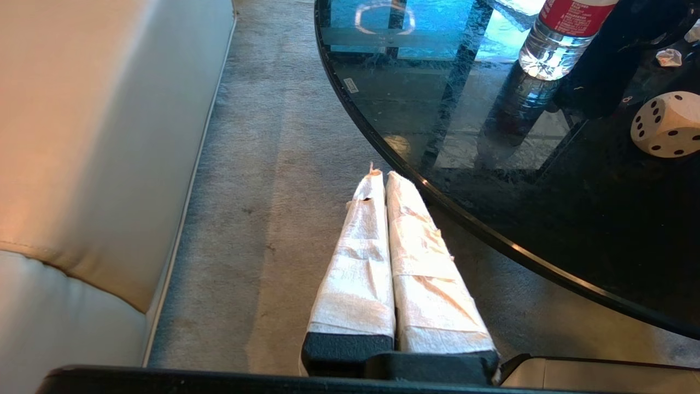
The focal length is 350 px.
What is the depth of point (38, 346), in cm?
31.9
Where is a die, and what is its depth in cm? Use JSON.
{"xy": [666, 124], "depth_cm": 34.0}
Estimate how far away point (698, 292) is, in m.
0.293
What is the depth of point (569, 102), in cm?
41.1
